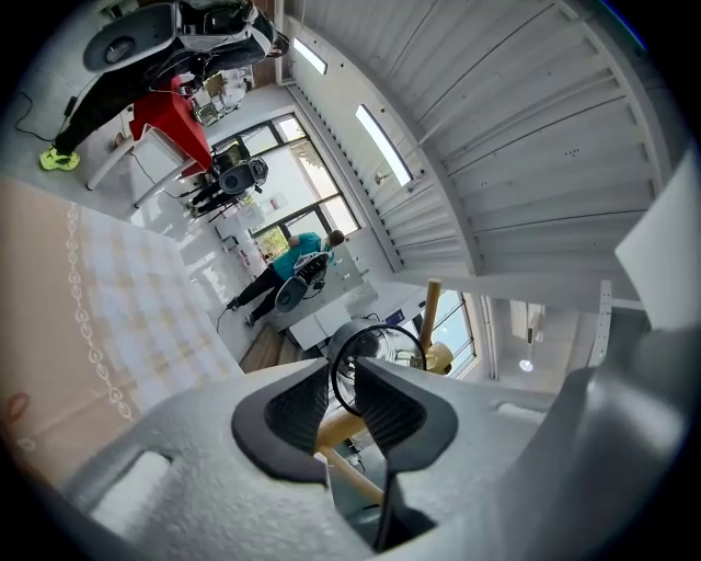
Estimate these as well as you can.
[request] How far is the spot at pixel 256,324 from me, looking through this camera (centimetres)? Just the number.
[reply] 228.3
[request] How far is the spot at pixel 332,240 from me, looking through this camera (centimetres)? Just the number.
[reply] 218.5
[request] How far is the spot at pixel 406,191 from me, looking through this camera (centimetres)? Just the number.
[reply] 239.4
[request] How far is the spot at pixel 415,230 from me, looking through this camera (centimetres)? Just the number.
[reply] 272.0
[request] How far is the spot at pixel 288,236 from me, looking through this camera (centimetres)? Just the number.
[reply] 349.5
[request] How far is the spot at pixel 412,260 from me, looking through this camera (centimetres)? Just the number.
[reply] 327.3
